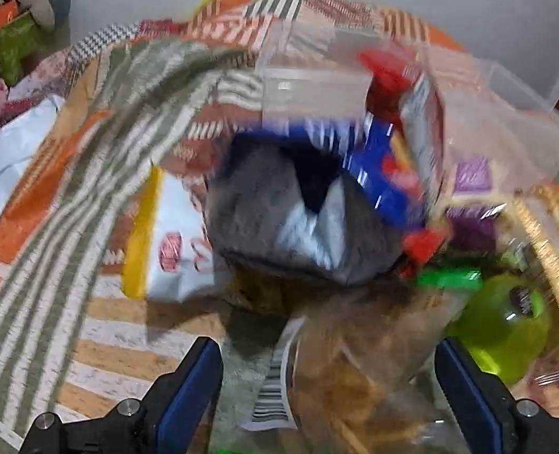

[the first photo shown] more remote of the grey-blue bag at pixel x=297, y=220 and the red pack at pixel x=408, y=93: red pack
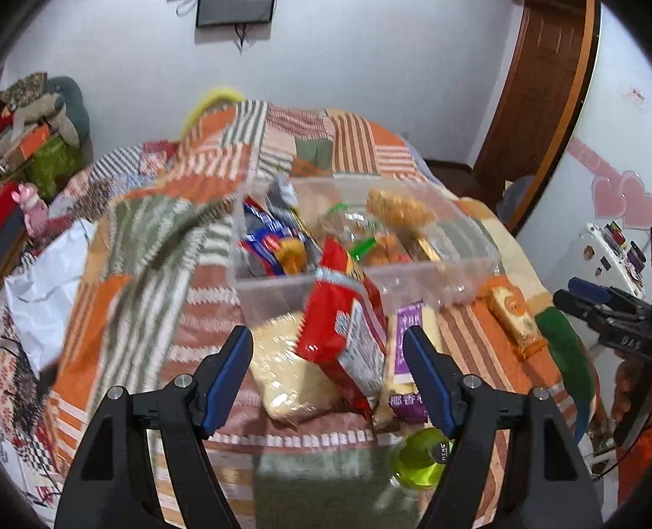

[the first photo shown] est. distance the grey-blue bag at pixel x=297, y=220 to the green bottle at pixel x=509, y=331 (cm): 9.3
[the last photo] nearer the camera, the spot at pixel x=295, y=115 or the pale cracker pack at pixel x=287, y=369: pale cracker pack at pixel x=287, y=369
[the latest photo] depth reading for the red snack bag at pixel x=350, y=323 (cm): 13.2
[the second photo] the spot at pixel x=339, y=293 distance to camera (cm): 14.2
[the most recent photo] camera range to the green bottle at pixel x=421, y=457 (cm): 11.8
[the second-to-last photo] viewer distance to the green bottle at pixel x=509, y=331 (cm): 9.8
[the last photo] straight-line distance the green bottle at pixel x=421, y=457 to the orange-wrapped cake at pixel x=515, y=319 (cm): 19.3
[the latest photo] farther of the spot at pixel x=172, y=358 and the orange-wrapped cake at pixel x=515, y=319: orange-wrapped cake at pixel x=515, y=319
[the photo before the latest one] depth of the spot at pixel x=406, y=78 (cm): 11.5
